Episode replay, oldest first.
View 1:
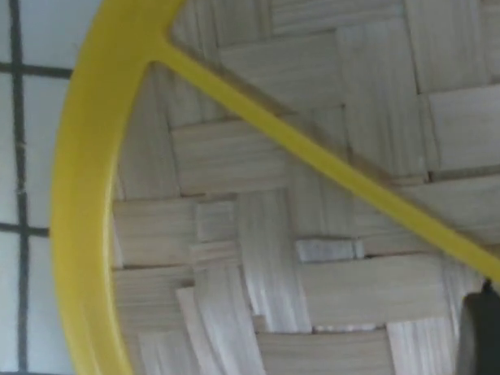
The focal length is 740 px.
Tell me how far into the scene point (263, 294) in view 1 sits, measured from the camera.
16.5 cm
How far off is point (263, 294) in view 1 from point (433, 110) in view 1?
5.6 cm
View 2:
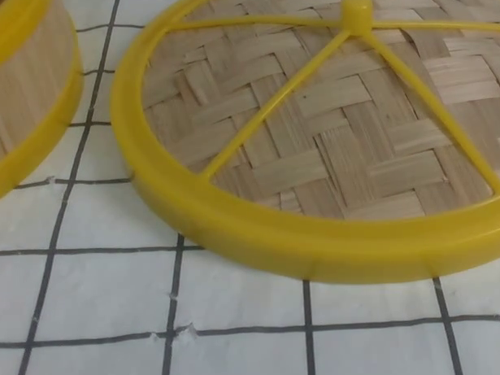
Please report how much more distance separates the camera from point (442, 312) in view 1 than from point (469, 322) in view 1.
5.3 cm
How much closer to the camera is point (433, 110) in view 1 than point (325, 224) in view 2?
11.6 cm
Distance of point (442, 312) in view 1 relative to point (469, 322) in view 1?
5.5 cm
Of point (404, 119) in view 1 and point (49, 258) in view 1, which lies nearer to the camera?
point (404, 119) in view 1
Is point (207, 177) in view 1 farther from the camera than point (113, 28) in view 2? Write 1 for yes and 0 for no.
0
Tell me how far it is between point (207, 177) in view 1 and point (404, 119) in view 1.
4.5 cm
